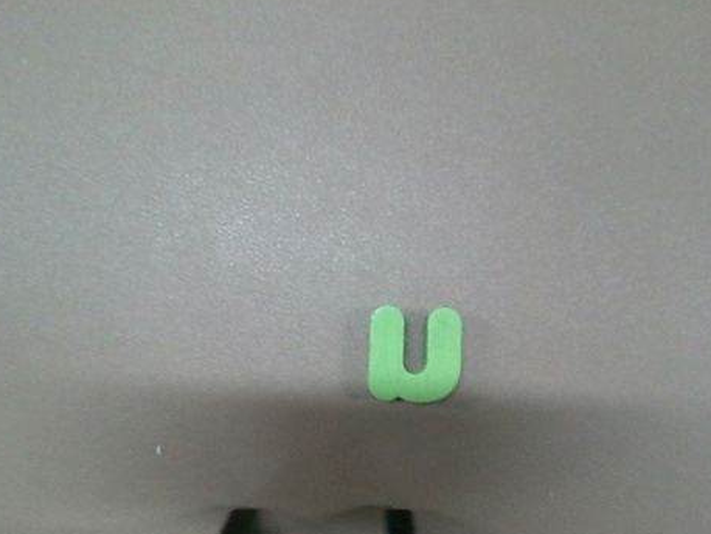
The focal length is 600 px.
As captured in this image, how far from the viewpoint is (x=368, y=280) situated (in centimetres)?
15.9

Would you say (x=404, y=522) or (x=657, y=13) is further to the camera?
(x=657, y=13)

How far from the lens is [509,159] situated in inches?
6.42

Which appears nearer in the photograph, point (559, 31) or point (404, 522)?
point (404, 522)

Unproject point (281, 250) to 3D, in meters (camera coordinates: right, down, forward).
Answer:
(-0.019, -0.004, 0.160)

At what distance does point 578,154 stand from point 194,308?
11.0cm

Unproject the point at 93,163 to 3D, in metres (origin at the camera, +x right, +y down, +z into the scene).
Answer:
(-0.070, -0.027, 0.162)

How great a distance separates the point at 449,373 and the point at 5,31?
0.15 meters

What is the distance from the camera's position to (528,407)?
0.16 meters

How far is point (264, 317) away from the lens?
0.519 ft

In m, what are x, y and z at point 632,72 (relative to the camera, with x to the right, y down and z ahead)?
(0.075, -0.052, 0.166)

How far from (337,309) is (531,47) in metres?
0.09

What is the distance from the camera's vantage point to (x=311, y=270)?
0.16m

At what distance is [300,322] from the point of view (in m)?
0.16

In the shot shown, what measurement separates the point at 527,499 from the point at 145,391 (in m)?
0.10

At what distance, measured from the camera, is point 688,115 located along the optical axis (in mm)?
165

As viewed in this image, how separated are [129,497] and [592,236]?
141 mm

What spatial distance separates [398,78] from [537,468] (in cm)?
11.0

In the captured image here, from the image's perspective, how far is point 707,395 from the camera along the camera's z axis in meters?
0.16

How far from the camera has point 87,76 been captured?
6.47 inches
